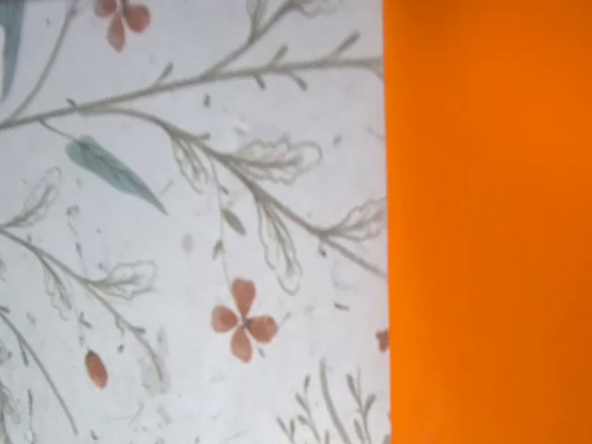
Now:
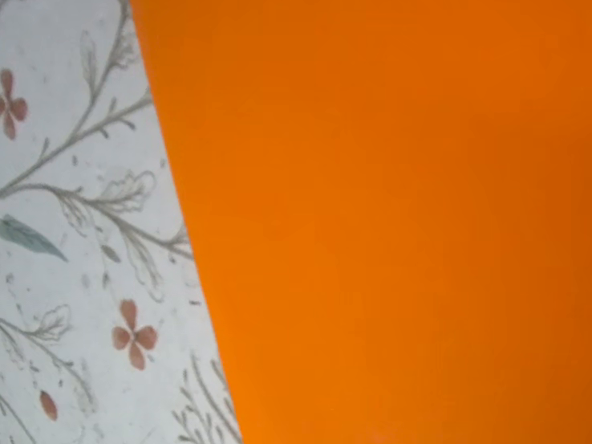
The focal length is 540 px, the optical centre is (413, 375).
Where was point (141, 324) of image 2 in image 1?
[258, 312]
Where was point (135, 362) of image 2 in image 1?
[239, 351]
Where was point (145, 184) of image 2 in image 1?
[305, 156]
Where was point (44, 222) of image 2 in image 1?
[142, 160]
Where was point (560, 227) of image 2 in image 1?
out of view
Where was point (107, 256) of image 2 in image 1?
[227, 223]
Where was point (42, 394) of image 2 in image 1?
[90, 354]
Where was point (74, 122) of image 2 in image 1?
[217, 56]
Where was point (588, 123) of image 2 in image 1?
out of view
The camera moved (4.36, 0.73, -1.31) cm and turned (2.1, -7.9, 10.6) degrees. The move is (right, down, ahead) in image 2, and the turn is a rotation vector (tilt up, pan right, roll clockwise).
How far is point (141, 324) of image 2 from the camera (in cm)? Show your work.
Same point in image 1: (258, 312)
Lens distortion: small
With the camera's turn undone = (258, 312) rotated by (-2.1, 7.9, -10.6) degrees = (329, 355)
Disparity in x = 329 − 141 = 188 px
Pixels from centre = 329 − 413 = -84 px
Depth = (focal length × move right − pixels from centre × move ahead) ÷ disparity = (540 × 4.36 − (-84) × (-1.31)) ÷ 188 = (2354.4 − 110.04) ÷ 188 = 2244.36 ÷ 188 = 11.9 cm
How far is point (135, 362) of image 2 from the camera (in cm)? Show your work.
Same point in image 1: (239, 351)
Lens distortion: small
With the camera's turn undone = (239, 351) rotated by (-2.1, 7.9, -10.6) degrees = (318, 396)
Disparity in x = 318 − 135 = 183 px
Pixels from centre = 318 − 413 = -95 px
Depth = (focal length × move right − pixels from centre × move ahead) ÷ disparity = (540 × 4.36 − (-95) × (-1.31)) ÷ 183 = (2354.4 − 124.45) ÷ 183 = 2229.95 ÷ 183 = 12.2 cm
